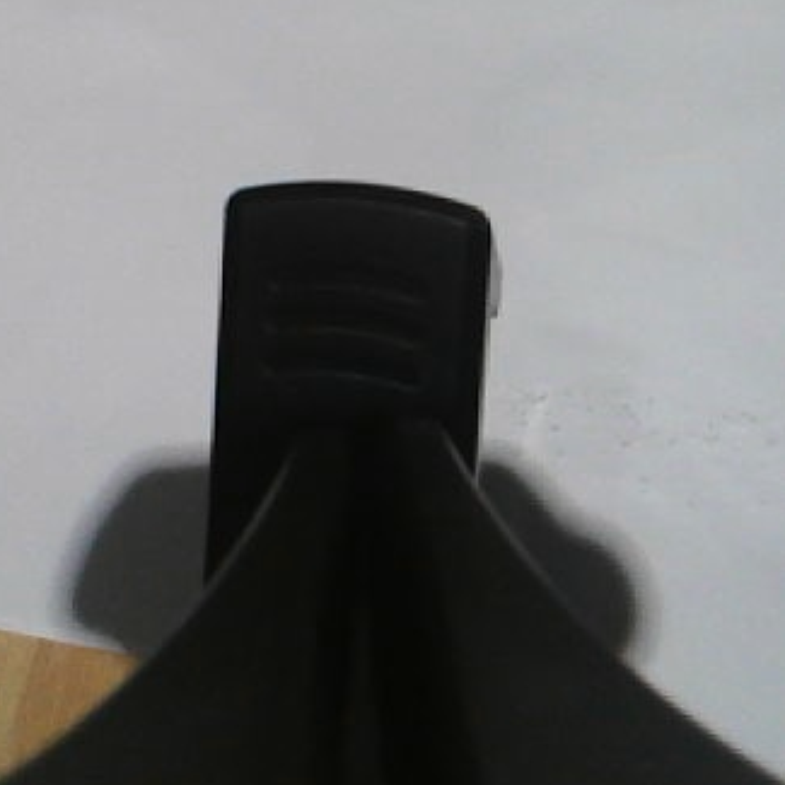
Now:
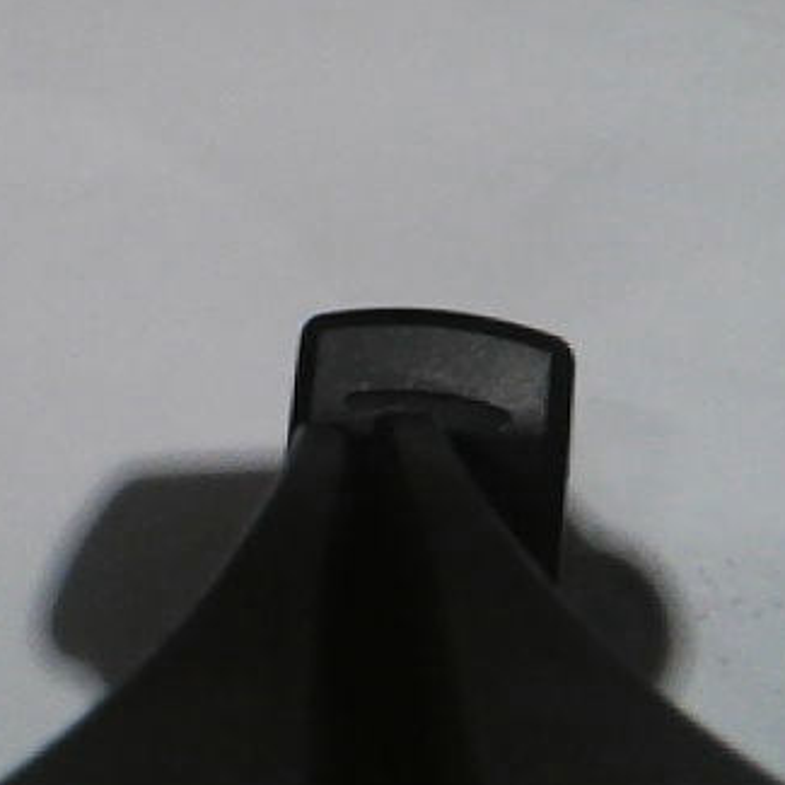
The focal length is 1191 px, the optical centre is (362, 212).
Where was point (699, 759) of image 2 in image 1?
on the gripper
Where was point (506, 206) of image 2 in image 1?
[461, 106]
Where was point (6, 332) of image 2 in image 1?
[20, 221]
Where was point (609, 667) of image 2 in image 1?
on the gripper
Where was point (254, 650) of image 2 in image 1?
on the gripper
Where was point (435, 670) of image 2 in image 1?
on the gripper
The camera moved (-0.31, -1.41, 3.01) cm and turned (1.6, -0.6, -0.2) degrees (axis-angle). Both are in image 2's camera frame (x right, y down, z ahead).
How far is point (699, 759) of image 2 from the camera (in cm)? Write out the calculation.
Match in image 1: it moves with the camera, so can't triangulate
Depth ≈ 6.5 cm
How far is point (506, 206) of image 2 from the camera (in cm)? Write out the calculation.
Match in image 1: (461, 106)
Lens distortion: small
Corrected for the turn = (461, 106) rotated by (-1.6, 0.6, 0.2) degrees = (474, 140)
Parallax in y = 140 - 206 = -66 px
Pixels from centre = 140 - 212 = -72 px
Depth = (focal length × move down - pixels from centre × move ahead) / parallax = (1191 × (-1.41) - (-72) × 3.01) / (-66) = (-1679.31 - (-216.72)) / (-66) = -1462.59 / (-66) = 22.2 cm
